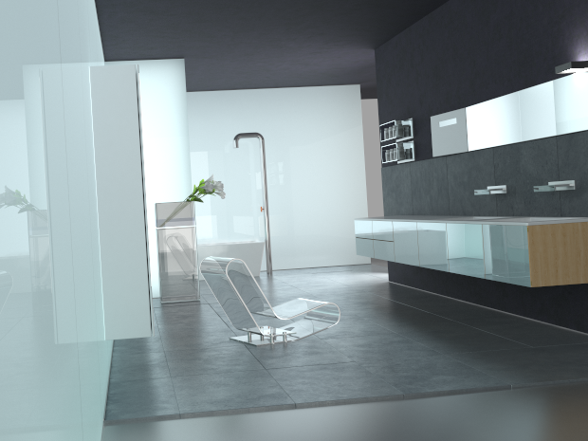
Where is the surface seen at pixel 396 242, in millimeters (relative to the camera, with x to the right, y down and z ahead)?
(1311, 277, 10941)

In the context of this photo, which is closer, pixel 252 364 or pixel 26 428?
pixel 26 428

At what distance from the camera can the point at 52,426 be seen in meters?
2.37

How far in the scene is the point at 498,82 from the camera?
947 cm

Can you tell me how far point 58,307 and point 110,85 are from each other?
4.22 metres

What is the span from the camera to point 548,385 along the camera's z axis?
20.1 feet

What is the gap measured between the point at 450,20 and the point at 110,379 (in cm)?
640

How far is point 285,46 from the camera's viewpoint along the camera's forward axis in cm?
1297

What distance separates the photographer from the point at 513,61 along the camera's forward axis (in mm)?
9082

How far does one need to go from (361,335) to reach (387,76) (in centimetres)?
584

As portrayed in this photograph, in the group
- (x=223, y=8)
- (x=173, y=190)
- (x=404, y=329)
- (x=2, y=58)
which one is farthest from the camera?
(x=173, y=190)

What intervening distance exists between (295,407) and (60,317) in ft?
10.6

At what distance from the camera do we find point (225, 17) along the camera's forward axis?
10631 millimetres

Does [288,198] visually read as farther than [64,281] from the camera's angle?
Yes

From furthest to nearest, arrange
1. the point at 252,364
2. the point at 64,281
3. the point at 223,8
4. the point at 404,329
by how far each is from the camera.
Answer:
1. the point at 223,8
2. the point at 404,329
3. the point at 252,364
4. the point at 64,281

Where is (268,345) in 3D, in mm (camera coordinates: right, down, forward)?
(-248, 1217, 8219)

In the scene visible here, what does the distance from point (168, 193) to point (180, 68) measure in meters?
2.00

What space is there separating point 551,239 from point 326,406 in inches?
111

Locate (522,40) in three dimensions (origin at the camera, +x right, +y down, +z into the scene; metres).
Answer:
(2.35, -1.86, 8.87)

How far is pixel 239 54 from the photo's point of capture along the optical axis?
13.3 m

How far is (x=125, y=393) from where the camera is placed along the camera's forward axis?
637 centimetres

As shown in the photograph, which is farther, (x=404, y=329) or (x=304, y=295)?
(x=304, y=295)

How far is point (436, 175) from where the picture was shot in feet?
37.5
